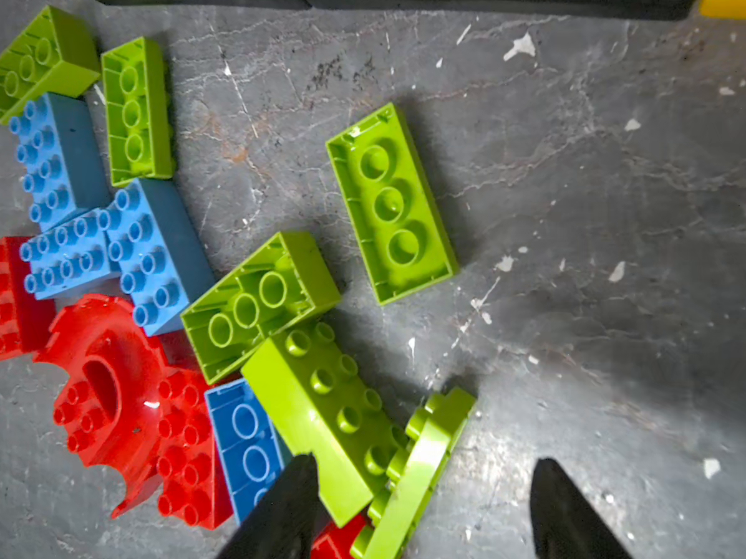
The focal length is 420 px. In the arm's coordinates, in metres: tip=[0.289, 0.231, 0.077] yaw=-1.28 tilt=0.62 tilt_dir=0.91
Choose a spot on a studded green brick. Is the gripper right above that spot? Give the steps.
Studded green brick: at (329, 399)
Where the gripper would land: (490, 386)
Error right in the image ≈ -0.053 m
Error up in the image ≈ -0.003 m
Image right, in the arm's axes = (cos(yaw), sin(yaw)) = (cos(-1.28), sin(-1.28)) = (0.287, -0.958)
Image up, in the arm's axes = (-sin(yaw), cos(yaw)) = (0.958, 0.287)
Move = error right * image right + error up * image up = -0.053 * (0.287, -0.958) + (-0.003) * (0.958, 0.287) = (-0.018, 0.050) m
Goal = tip + move = (0.289, 0.231) + (-0.018, 0.050) = (0.271, 0.281) m
Distance to move = sqrt((-0.018)^2 + 0.050^2) = 0.053 m
Lined up (within 0.02 m)? 0.053 >= 0.02, so no
